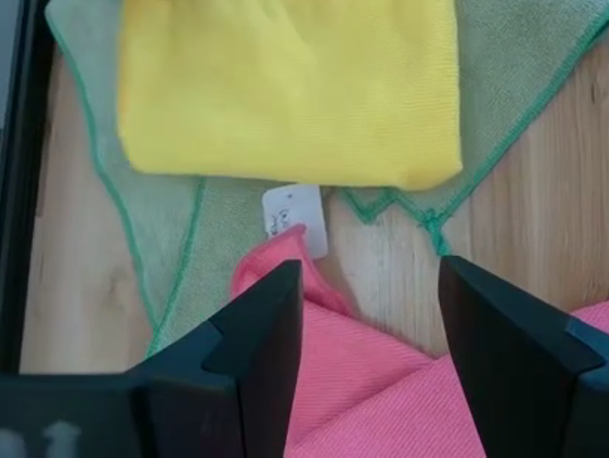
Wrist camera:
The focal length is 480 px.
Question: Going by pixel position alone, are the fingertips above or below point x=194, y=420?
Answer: In the 2D image, the fingertips are above point x=194, y=420.

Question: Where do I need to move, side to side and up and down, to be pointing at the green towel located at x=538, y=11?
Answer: 4.3 inches to the right and 2.4 inches up.

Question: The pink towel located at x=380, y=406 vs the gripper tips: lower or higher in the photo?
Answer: In the photo, the pink towel located at x=380, y=406 appears lower than the gripper tips.

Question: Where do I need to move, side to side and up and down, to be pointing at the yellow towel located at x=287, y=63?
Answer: 1.3 inches to the left and 1.3 inches up.

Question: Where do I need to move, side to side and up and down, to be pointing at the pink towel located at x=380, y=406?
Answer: 0.9 inches to the right and 5.9 inches down.

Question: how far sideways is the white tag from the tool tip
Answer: About 1.1 inches to the left, I think.

